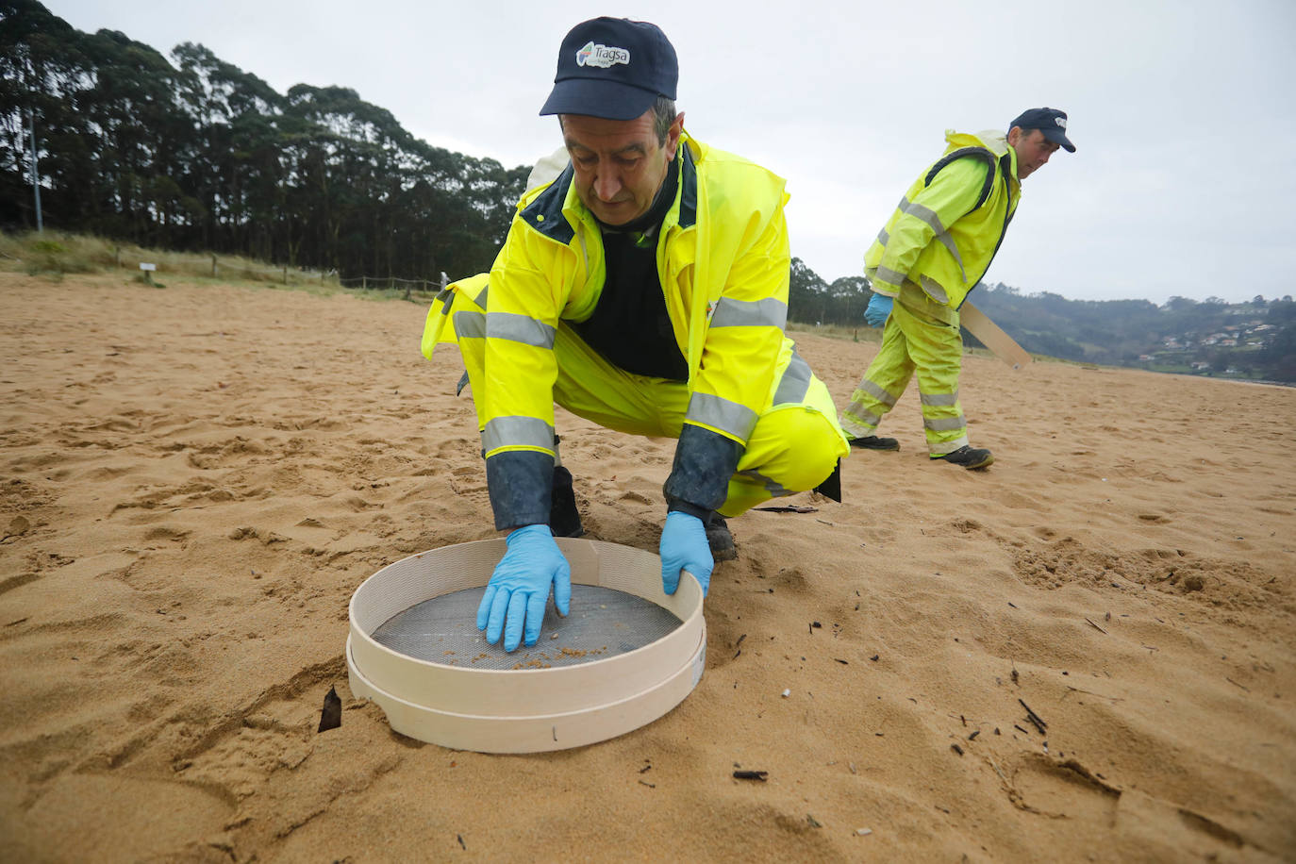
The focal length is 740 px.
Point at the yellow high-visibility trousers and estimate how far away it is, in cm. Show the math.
Position in the image: (661, 411)
Endpoints: (432, 333), (844, 454)
Apparent span = sqrt((844 - 432)^2 + (454 - 333)^2) = 429 px
Real span ≈ 81.6 cm
Depth = focal length * real span / apparent span = 740 * 81.6 / 429 = 140.8 cm
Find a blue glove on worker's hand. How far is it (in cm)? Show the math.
Position in the image: (525, 587)
Endpoints: (492, 644), (548, 526)
Apparent span = sqrt((548 - 492)^2 + (644 - 526)^2) = 131 px
Real span ≈ 19.7 cm
Depth = focal length * real span / apparent span = 740 * 19.7 / 131 = 111.3 cm
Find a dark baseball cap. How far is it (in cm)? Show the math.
Position in the image: (613, 70)
Endpoints: (540, 109), (674, 52)
Apparent span = sqrt((674 - 540)^2 + (109 - 52)^2) = 146 px
Real span ≈ 21.0 cm
Depth = focal length * real span / apparent span = 740 * 21.0 / 146 = 106.4 cm
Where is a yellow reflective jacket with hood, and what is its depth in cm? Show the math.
Position in the image: (699, 307)
Endpoints: (473, 385), (789, 253)
Apparent span = sqrt((789 - 473)^2 + (385 - 253)^2) = 342 px
Real span ≈ 56.8 cm
Depth = focal length * real span / apparent span = 740 * 56.8 / 342 = 122.9 cm
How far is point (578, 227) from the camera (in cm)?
122.9
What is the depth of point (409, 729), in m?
0.914
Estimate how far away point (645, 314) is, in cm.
135.8
